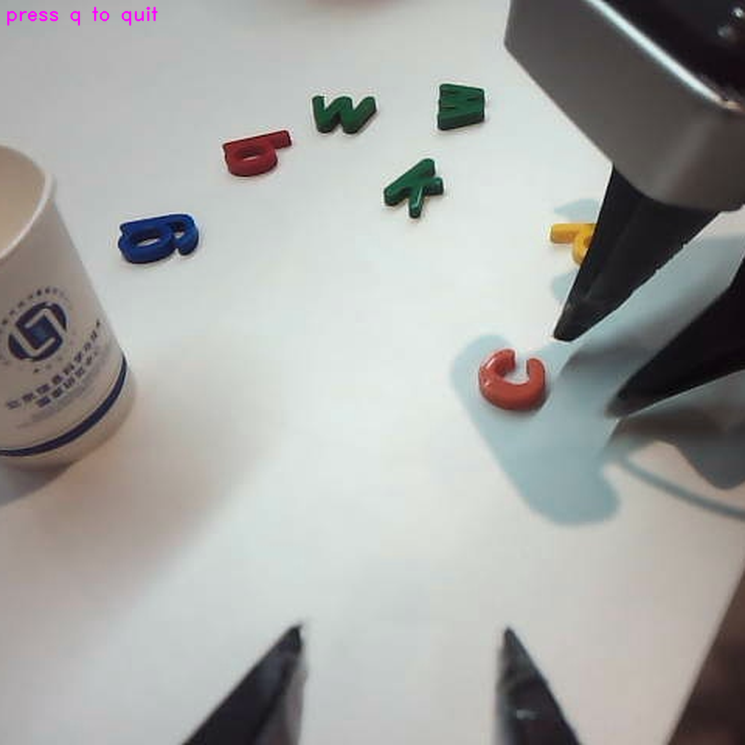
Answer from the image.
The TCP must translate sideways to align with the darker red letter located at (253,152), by 9.6 cm left.
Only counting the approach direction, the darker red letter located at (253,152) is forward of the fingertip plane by 28.1 cm.
